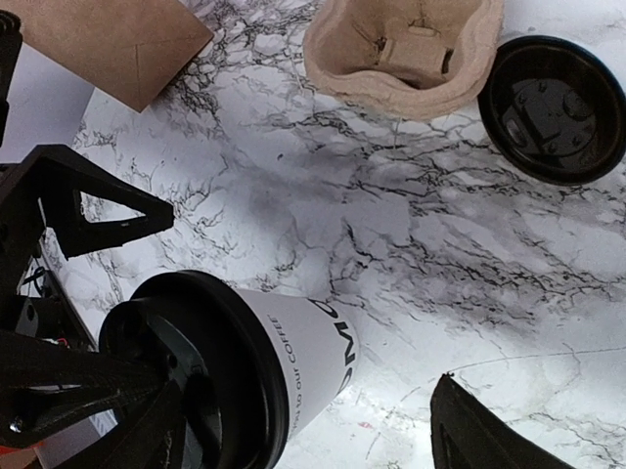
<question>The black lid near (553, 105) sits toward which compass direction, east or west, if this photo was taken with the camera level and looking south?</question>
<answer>West</answer>
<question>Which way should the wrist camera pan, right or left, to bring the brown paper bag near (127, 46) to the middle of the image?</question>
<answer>Left</answer>
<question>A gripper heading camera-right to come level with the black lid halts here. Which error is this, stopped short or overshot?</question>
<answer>Stopped short</answer>
